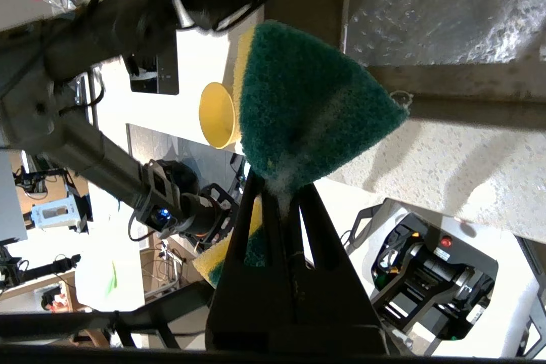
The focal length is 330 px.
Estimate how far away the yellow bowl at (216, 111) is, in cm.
59.5
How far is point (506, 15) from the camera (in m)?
0.442
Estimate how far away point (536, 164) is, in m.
0.290
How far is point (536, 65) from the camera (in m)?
0.426
